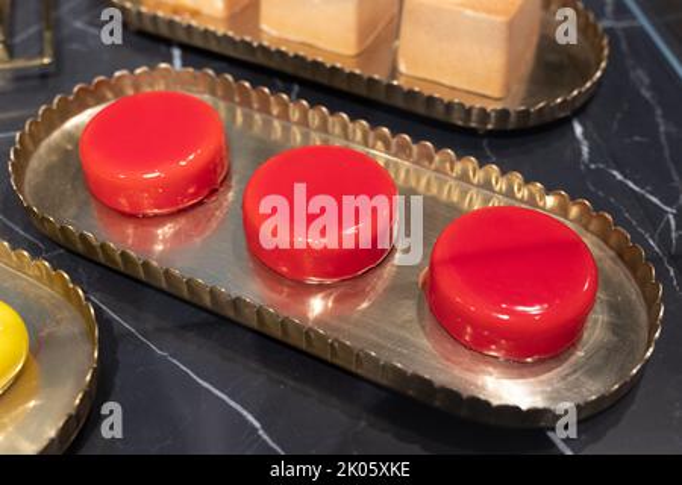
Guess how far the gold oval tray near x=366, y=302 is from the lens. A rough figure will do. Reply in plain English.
23 inches or so.
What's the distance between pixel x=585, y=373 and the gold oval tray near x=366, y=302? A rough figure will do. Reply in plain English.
About 4 inches, straight-line.
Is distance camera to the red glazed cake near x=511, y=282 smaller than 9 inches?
no
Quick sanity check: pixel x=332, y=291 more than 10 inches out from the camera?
yes
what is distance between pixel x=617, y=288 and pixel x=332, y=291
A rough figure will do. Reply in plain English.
That's roughly 5 inches.
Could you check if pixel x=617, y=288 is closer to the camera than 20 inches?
no
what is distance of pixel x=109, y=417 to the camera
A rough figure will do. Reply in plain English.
22 inches from the camera.
